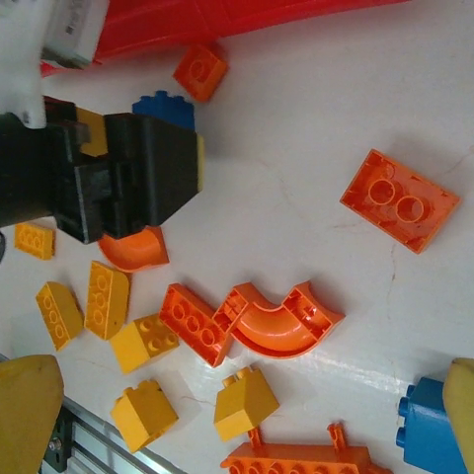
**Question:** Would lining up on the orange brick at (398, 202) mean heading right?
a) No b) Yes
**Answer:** b

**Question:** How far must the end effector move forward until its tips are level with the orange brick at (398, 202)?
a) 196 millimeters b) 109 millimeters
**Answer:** b

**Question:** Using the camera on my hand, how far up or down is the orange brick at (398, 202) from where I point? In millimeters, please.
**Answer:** up by 2 millimeters

